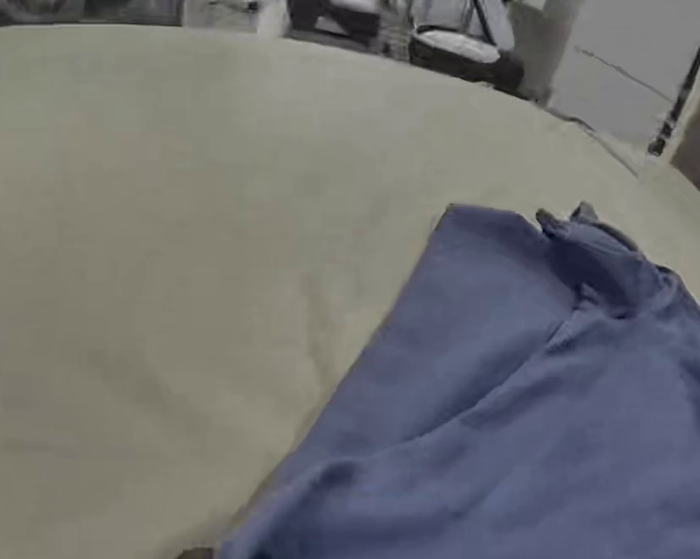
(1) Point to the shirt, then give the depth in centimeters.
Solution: (550, 472), 21.4 centimetres
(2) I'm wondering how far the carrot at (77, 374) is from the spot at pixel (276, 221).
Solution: Not in this picture.
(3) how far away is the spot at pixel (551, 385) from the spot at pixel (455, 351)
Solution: 6.0 centimetres.
